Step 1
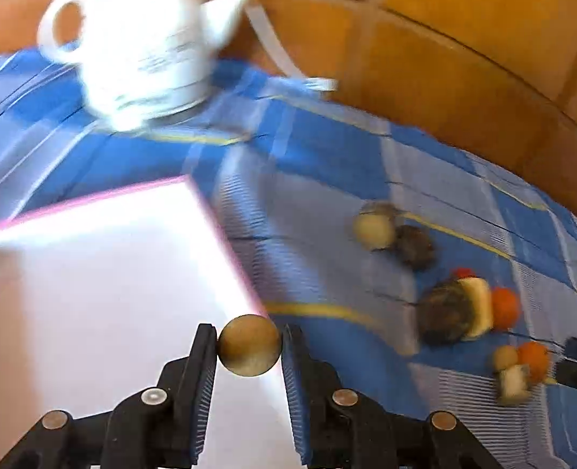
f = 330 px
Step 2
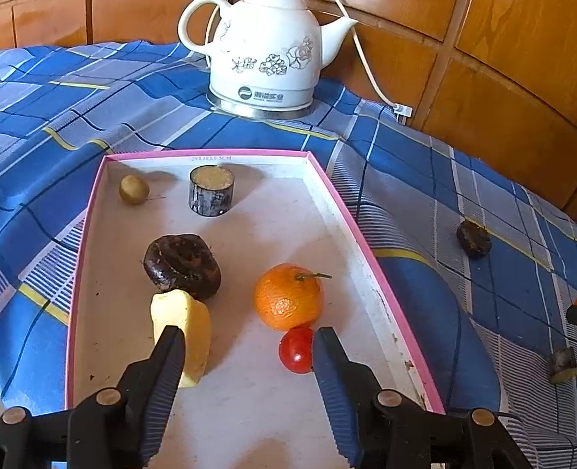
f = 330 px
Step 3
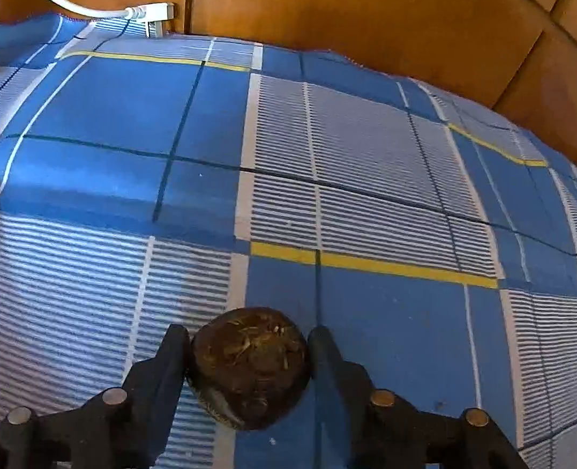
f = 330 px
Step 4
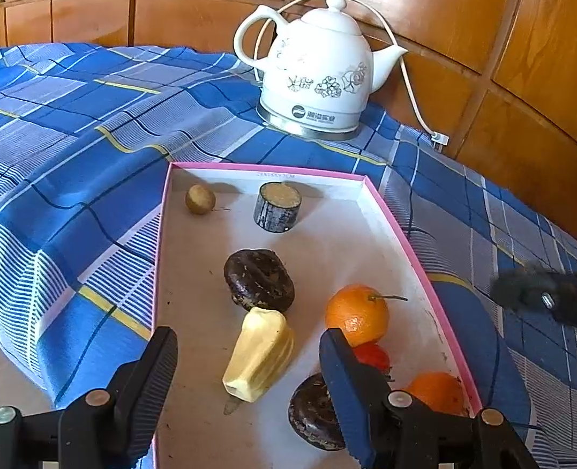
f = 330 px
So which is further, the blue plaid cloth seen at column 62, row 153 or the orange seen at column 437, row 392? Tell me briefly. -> Looks like the blue plaid cloth.
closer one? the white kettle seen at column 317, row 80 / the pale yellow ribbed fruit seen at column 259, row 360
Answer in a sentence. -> The pale yellow ribbed fruit is the nearer one.
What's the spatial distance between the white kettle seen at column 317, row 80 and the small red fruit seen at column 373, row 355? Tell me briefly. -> roughly 32.1 centimeters
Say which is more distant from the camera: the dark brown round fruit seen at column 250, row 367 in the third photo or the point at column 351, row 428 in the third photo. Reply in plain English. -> Looks like the dark brown round fruit seen at column 250, row 367 in the third photo.
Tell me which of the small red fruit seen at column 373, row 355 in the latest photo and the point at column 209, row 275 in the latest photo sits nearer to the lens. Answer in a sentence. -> The small red fruit seen at column 373, row 355 in the latest photo is closer to the camera.
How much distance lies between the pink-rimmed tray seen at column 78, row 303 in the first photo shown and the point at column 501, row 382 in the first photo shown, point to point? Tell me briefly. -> Somewhere around 31.6 centimeters.
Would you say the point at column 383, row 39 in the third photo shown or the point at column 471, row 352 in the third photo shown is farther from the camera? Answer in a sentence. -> My answer is the point at column 383, row 39 in the third photo shown.
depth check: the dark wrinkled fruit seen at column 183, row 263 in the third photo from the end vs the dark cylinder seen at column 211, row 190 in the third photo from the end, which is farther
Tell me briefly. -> Probably the dark cylinder.
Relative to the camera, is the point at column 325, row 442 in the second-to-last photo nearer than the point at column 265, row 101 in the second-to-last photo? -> Yes.
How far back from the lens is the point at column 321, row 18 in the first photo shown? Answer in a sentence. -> I'd estimate 39.8 centimeters.
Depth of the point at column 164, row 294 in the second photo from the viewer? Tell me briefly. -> Close to 16.0 centimeters.
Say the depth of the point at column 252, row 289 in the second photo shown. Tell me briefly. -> Close to 21.5 centimeters.
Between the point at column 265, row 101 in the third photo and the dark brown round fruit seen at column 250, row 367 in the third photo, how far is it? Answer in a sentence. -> The distance is about 17.5 centimeters.
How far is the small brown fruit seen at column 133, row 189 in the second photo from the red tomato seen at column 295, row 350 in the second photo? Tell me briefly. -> About 17.0 centimeters.
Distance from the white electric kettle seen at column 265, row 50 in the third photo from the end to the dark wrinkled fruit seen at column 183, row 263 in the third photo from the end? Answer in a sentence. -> It's about 28.8 centimeters.
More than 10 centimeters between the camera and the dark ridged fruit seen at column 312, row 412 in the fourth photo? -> Yes.
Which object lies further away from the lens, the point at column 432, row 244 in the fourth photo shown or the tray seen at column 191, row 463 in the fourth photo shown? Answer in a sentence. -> The point at column 432, row 244 in the fourth photo shown sits farther back.
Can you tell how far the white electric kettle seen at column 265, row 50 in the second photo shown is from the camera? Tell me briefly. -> About 34.6 centimeters.
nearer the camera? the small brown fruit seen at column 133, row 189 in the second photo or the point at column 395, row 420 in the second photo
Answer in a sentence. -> It looks like the point at column 395, row 420 in the second photo is nearer.
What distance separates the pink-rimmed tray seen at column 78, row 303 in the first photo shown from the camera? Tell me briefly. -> 17.4 centimeters.
